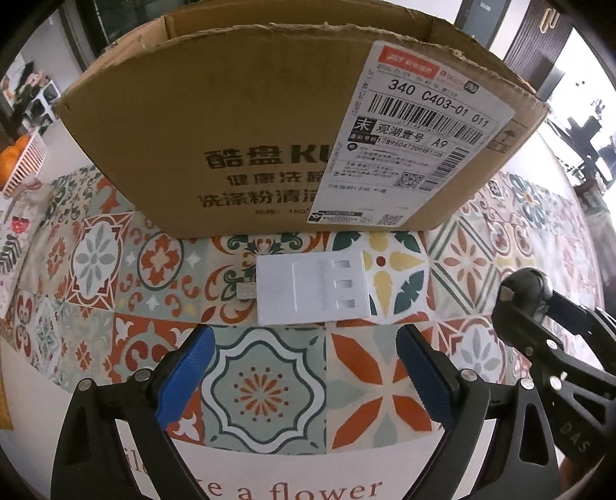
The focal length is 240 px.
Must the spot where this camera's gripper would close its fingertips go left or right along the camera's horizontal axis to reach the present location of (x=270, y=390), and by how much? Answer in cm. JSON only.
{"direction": "left", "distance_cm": 2.4}

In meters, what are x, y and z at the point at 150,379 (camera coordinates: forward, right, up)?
(0.063, -0.055, -0.042)

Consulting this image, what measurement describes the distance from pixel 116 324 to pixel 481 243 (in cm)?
35.7

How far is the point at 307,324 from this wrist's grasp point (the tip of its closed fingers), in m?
0.04

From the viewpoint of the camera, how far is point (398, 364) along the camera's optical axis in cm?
15.6

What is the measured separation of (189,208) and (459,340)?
229 millimetres

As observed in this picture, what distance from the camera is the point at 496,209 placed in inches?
8.27

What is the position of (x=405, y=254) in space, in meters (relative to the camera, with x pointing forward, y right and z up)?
(0.185, 0.083, 0.006)

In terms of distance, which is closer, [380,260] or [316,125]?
[316,125]

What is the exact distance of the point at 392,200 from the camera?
5.42 inches

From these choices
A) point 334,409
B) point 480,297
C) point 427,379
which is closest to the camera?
point 427,379

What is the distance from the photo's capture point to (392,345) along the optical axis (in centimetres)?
16.1

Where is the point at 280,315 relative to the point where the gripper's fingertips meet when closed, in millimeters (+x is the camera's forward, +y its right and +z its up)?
(19, -16, 0)

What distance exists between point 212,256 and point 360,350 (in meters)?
0.13

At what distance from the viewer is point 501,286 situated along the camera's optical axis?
10.5cm

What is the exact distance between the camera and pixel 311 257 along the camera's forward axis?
163 millimetres

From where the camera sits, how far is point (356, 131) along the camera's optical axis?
0.09 meters

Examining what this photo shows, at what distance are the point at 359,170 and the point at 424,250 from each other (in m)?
0.11

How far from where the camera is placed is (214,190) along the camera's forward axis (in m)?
0.12

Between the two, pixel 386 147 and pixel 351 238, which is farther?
pixel 351 238

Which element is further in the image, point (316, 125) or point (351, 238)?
point (351, 238)

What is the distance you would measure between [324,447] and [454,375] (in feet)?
0.41

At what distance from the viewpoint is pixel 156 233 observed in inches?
7.19

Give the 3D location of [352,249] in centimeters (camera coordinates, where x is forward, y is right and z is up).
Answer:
(18.4, 3.7, 1.0)

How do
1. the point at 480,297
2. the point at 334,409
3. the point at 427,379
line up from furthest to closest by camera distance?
the point at 480,297 > the point at 334,409 > the point at 427,379

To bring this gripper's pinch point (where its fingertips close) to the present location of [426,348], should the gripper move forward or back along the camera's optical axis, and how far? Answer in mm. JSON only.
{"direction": "back", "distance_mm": 45}

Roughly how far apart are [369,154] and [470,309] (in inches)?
6.53
